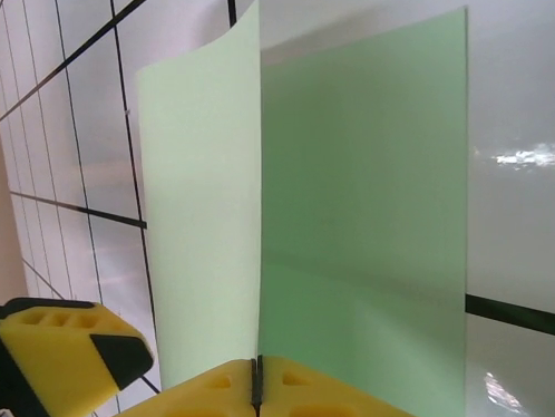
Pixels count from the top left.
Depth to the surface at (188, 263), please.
0.182 m
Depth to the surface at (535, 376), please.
0.082 m
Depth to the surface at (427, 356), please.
0.100 m
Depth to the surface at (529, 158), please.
0.078 m
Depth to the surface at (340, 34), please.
0.105 m
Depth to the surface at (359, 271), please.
0.112 m
